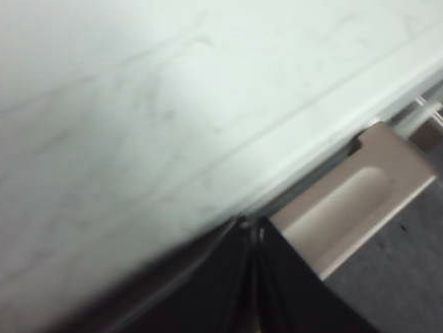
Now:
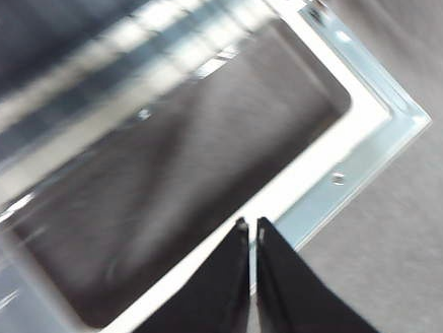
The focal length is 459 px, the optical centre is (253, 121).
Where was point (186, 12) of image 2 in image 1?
hidden
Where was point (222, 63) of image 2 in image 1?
hidden
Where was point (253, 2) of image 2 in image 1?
hidden
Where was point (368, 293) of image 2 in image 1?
out of view
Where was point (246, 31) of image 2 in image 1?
hidden
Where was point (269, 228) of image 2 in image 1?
on the gripper
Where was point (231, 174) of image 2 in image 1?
out of view
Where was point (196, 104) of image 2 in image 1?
out of view
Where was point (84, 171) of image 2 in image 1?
out of view
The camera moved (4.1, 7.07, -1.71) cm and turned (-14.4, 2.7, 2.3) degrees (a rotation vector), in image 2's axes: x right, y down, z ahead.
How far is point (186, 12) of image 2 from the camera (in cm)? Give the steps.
Same point in image 1: hidden, so can't triangulate
Estimated depth ≈ 34.5 cm
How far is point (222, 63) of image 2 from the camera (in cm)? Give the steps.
Same point in image 1: hidden, so can't triangulate
Estimated depth ≈ 35.1 cm
